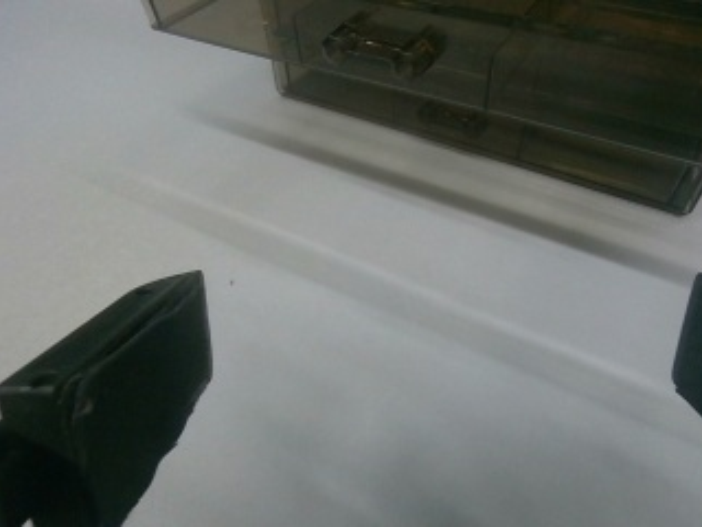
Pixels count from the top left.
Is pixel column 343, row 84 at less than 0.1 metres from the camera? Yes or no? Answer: no
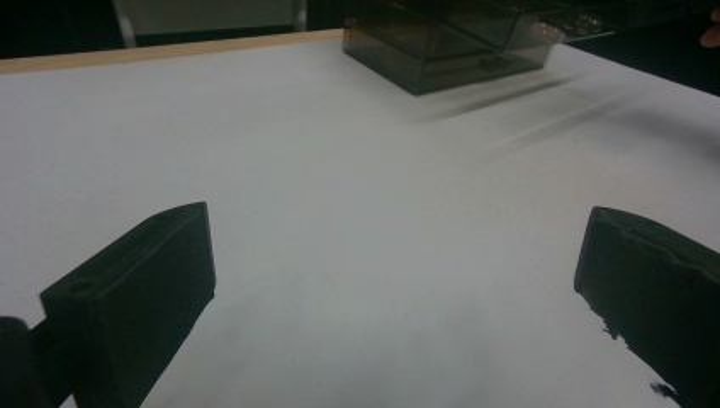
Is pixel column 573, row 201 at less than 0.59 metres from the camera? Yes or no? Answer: yes
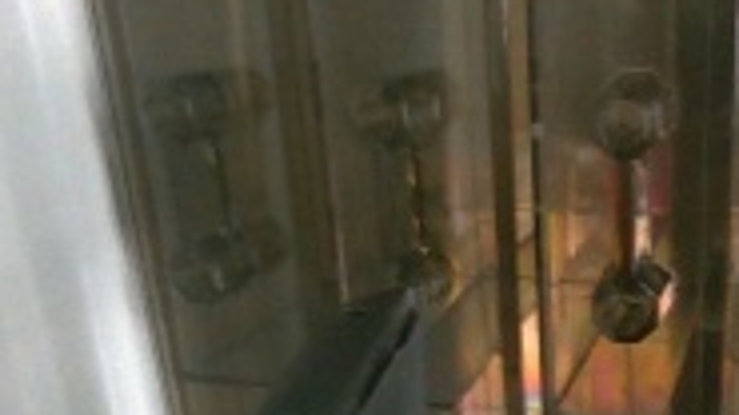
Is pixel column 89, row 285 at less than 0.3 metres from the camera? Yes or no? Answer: yes
